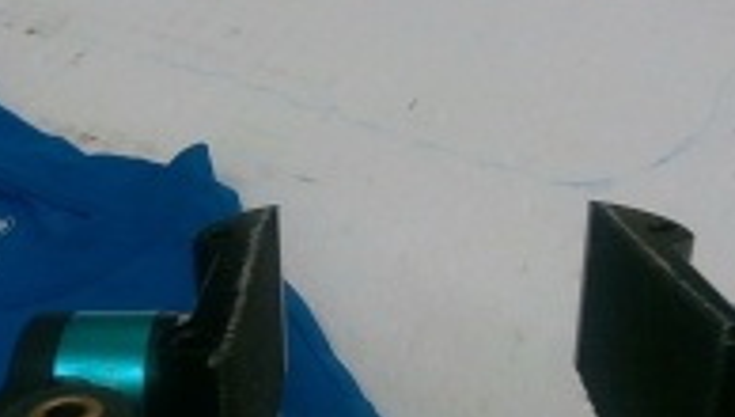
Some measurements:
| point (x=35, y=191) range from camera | 236 millimeters |
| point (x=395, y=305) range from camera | 193 millimeters |
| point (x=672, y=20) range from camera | 246 millimeters |
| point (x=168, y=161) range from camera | 241 millimeters |
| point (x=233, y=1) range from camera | 295 millimeters |
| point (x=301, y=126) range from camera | 242 millimeters |
